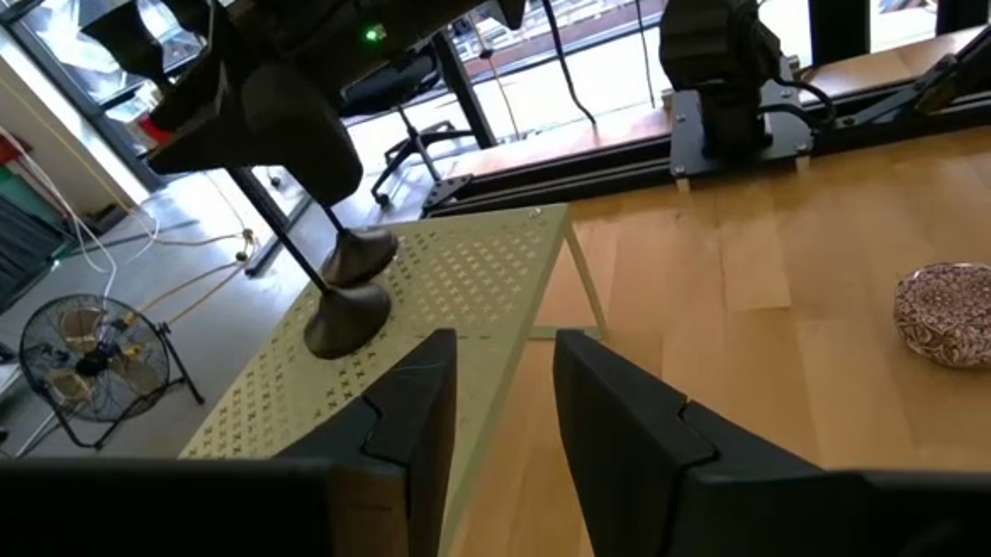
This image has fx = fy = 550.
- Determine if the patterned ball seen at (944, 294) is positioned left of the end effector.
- nope
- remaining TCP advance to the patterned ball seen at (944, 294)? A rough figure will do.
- It's 8 in.
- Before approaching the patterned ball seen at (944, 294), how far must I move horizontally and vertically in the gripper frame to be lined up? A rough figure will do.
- Move 11 in right and 3 in down.
